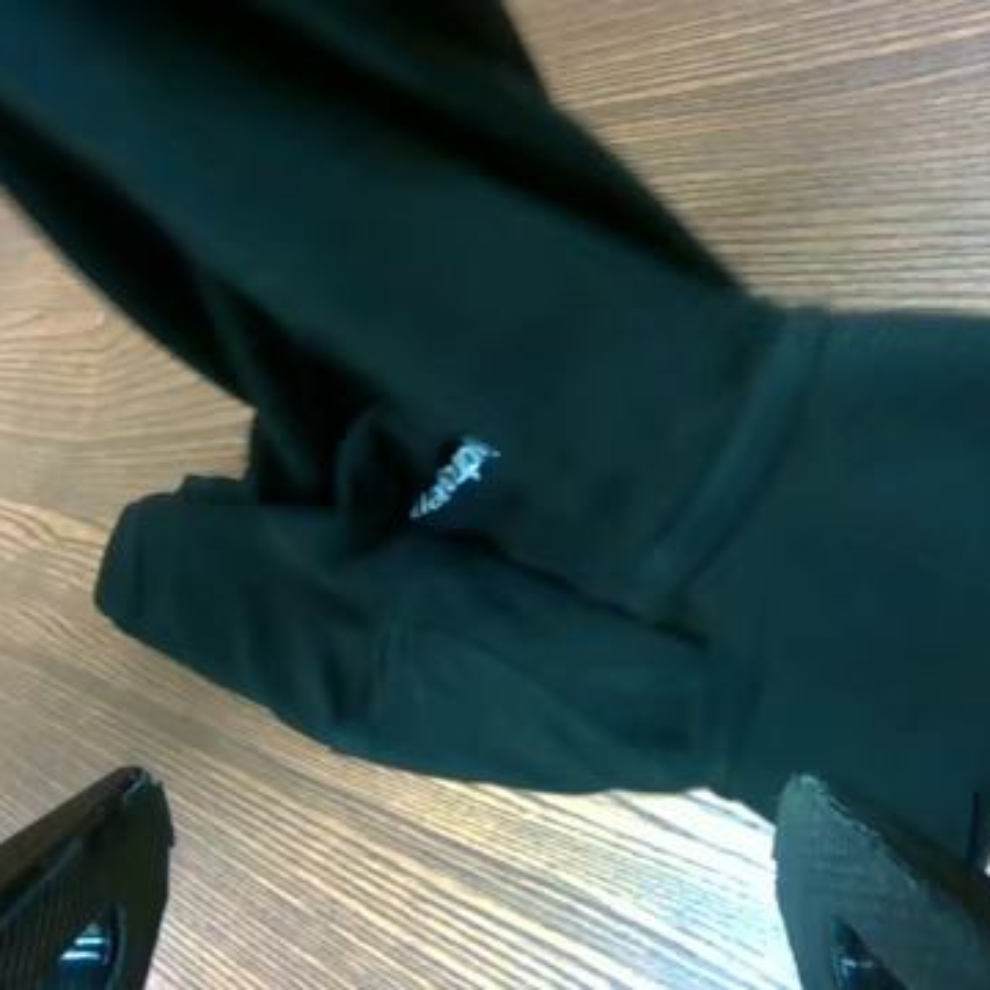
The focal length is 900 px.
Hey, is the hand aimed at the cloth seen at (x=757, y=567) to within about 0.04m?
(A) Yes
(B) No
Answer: (B)
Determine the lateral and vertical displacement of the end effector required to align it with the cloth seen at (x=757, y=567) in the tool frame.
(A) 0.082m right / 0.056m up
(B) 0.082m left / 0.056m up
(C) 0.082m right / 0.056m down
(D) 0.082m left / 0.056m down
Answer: (C)
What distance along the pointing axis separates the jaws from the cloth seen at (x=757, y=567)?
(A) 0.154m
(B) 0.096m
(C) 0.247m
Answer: (A)
